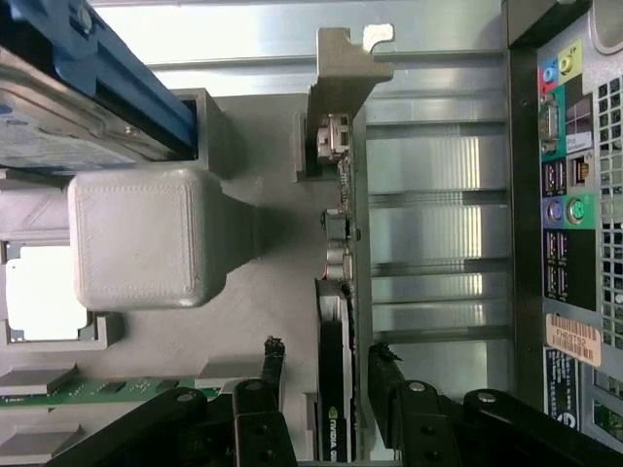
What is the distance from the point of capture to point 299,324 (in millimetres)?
217

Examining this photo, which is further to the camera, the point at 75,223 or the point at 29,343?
the point at 29,343

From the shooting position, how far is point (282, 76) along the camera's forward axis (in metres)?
0.218

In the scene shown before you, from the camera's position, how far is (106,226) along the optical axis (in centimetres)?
7.5

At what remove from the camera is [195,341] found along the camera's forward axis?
21.5 cm

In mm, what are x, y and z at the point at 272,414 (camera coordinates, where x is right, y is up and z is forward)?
(-9, -41, 88)

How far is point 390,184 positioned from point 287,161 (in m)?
0.060

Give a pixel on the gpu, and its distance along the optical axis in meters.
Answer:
(334,370), 0.144 meters

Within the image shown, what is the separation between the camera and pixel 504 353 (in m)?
0.222

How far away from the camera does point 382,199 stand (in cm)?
22.0

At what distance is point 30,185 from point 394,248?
0.199m

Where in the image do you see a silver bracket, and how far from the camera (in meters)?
(343,92), 0.107 meters

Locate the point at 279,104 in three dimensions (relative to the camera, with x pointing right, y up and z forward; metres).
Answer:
(-0.017, 0.075, 0.214)

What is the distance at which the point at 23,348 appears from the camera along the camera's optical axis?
0.202 metres

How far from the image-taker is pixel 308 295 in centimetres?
21.6

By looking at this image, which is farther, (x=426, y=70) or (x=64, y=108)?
(x=426, y=70)

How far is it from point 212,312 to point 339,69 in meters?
0.160

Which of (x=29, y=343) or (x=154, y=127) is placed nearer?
(x=154, y=127)

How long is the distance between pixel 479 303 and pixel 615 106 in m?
0.116
